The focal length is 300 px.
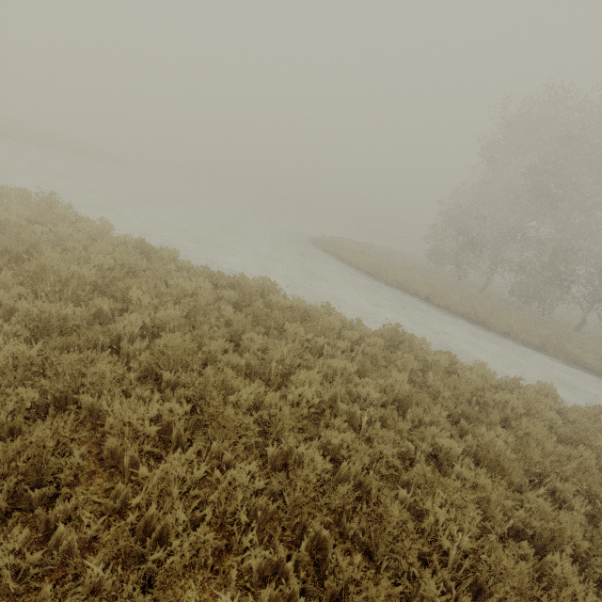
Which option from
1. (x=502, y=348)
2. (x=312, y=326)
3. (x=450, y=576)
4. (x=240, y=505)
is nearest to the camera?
(x=240, y=505)

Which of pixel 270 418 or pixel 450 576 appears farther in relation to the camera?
pixel 270 418

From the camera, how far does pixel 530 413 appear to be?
6926mm

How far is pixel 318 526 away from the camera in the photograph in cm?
310

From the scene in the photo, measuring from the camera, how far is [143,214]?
16.2 meters

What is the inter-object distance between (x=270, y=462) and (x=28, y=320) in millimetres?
4335

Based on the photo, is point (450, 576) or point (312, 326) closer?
point (450, 576)

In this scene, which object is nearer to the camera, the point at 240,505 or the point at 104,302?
the point at 240,505

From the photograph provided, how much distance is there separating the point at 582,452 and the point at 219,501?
6882 mm

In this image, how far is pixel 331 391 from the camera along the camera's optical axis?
5.31 meters

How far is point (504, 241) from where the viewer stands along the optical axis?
2364 centimetres

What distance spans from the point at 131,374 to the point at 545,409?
8550 millimetres

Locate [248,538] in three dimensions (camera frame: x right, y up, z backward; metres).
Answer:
(-0.48, -2.20, -2.79)

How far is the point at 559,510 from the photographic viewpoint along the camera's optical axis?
444cm

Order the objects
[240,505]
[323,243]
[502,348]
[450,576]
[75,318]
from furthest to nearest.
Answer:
[323,243]
[502,348]
[75,318]
[450,576]
[240,505]

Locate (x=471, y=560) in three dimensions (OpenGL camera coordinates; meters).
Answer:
(1.83, -2.78, -3.23)

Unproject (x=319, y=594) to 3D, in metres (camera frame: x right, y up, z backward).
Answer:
(0.16, -2.51, -2.58)

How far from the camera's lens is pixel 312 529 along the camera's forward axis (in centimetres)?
307

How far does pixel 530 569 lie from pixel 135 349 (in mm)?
5878

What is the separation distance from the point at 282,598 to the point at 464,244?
25823mm

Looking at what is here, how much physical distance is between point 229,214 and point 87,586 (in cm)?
2659

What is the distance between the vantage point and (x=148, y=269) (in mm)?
7352
